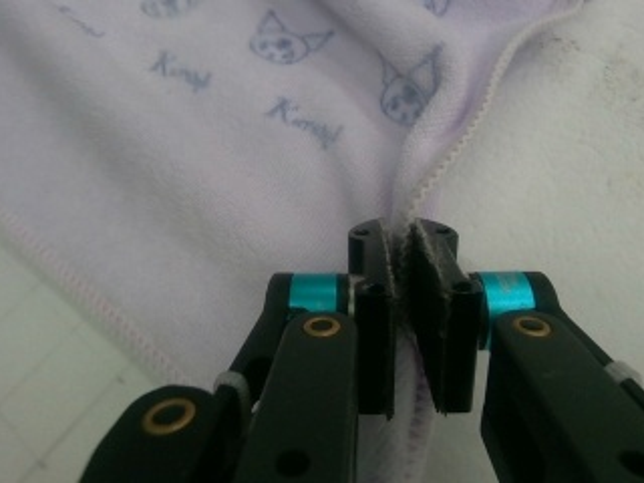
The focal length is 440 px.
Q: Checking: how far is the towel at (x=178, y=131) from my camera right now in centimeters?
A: 14.5 centimeters
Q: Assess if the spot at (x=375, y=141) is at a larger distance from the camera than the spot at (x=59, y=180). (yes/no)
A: No
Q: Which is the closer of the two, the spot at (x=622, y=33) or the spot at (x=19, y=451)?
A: The spot at (x=19, y=451)
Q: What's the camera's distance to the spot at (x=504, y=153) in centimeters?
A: 12.7 centimeters
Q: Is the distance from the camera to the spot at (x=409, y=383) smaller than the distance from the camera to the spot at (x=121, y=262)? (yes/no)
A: Yes
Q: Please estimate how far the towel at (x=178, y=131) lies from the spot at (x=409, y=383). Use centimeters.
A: 10.7 centimeters
